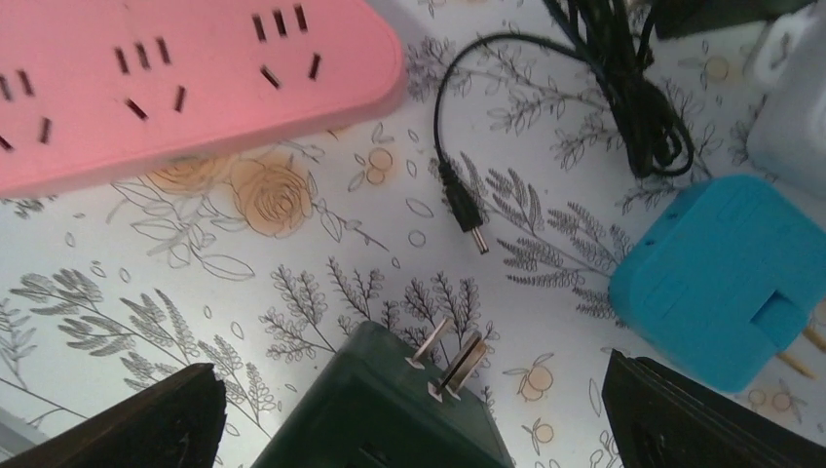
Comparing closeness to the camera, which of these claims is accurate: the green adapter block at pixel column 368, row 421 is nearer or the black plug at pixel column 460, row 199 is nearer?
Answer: the green adapter block is nearer
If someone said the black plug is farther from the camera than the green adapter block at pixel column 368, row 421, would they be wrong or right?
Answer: right
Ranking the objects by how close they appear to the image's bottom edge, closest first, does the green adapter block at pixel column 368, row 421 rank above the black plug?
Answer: yes
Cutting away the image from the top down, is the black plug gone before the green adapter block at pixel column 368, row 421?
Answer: yes
